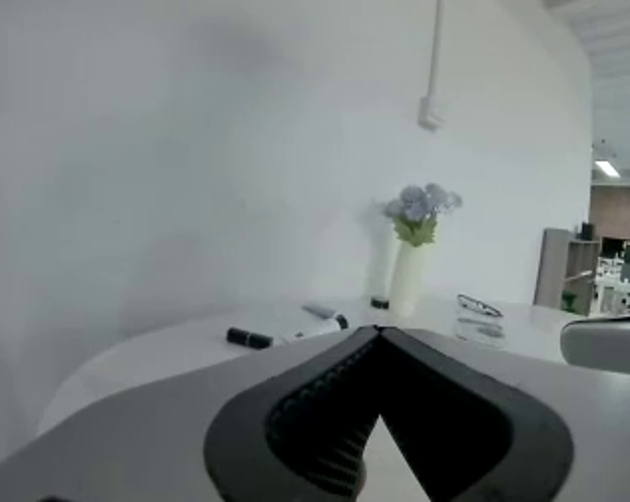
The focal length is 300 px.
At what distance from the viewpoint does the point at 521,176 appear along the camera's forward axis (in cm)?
113.5

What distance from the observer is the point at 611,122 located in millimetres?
2422

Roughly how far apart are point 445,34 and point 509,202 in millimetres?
755

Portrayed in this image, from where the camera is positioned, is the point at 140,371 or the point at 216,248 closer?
the point at 140,371

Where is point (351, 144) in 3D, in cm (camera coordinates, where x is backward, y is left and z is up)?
(-72.7, -8.9, 27.0)

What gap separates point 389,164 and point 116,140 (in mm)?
654

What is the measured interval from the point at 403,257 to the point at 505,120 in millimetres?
859

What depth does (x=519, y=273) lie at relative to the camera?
49.28 inches

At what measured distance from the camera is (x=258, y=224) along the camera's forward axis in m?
0.671

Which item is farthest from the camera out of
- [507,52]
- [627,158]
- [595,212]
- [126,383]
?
[595,212]

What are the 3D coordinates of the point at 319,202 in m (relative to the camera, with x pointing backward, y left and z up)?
(-0.724, -0.010, 0.117)

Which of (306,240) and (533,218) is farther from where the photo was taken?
(533,218)

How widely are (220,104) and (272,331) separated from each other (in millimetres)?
460

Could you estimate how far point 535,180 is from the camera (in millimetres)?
1207

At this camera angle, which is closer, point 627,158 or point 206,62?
point 206,62

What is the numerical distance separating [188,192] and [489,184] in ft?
3.389

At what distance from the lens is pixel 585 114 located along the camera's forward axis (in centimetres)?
150.6

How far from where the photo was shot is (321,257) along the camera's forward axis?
2.487 feet

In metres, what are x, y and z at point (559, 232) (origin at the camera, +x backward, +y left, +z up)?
(-1.269, -1.266, 0.041)

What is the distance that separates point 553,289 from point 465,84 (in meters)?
1.178

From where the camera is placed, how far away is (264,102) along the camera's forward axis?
613 millimetres

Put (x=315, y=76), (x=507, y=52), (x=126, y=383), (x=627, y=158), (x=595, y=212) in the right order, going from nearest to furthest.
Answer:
(x=126, y=383), (x=315, y=76), (x=507, y=52), (x=627, y=158), (x=595, y=212)

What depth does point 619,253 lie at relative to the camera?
4000 millimetres
